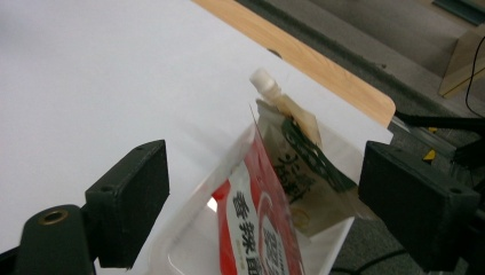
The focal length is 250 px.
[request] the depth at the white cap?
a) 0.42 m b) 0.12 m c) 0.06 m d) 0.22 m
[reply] d
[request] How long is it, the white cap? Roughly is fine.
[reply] 0.03 m
